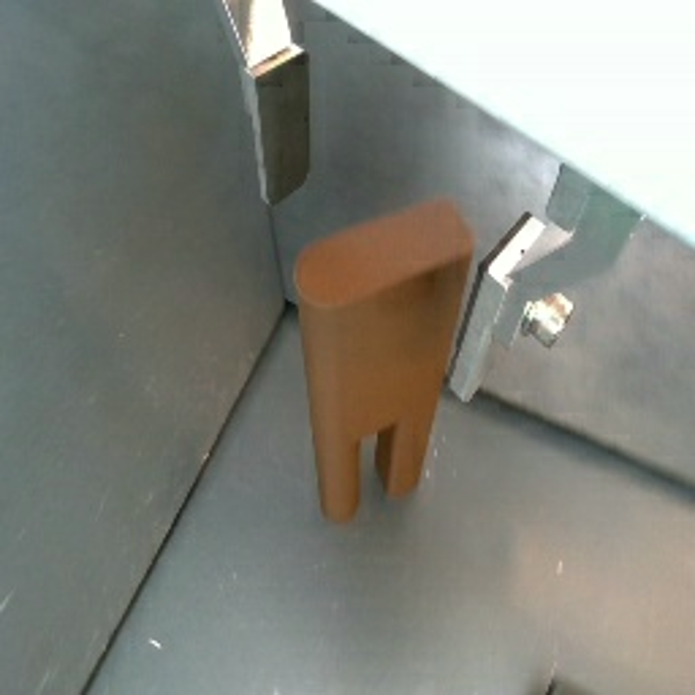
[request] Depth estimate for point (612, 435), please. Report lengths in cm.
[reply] 26.3 centimeters
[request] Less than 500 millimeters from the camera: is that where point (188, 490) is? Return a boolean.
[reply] true
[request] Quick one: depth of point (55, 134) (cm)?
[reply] 22.9 centimeters
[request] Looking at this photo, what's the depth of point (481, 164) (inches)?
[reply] 10.8 inches
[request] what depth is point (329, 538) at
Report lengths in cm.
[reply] 25.3 centimeters
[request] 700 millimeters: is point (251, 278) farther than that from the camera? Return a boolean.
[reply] false
